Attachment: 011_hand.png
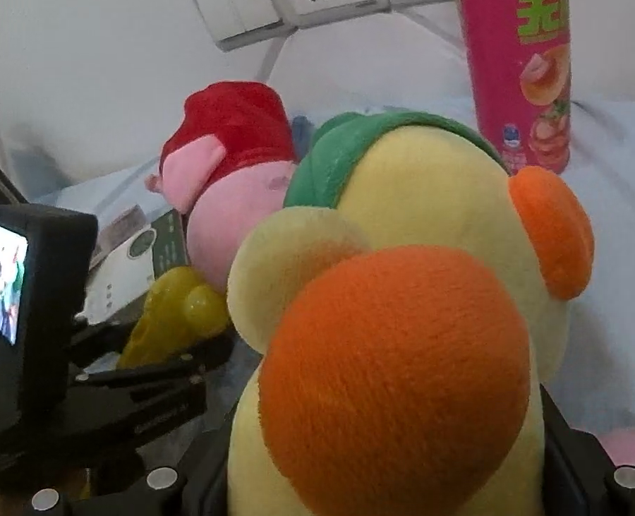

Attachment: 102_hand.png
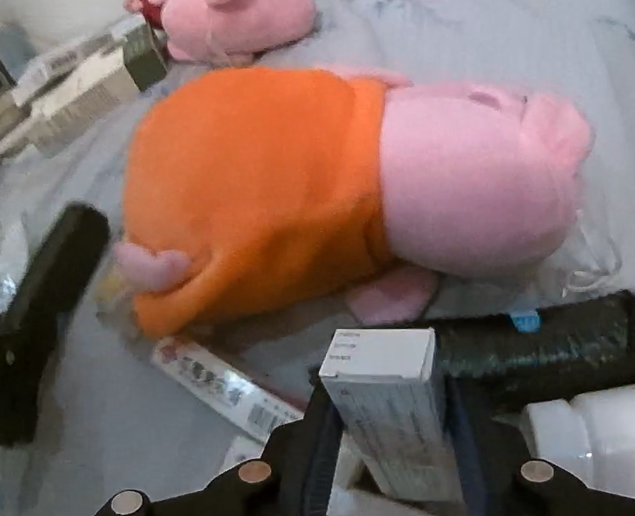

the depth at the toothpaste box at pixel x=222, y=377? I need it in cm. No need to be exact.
16 cm.
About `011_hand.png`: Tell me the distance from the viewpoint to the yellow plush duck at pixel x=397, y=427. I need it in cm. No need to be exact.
6 cm.
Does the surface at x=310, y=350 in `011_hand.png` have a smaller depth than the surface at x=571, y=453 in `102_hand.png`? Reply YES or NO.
YES.
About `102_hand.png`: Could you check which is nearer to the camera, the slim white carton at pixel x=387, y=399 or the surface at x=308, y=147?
The slim white carton at pixel x=387, y=399.
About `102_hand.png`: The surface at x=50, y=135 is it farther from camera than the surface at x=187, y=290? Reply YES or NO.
YES.
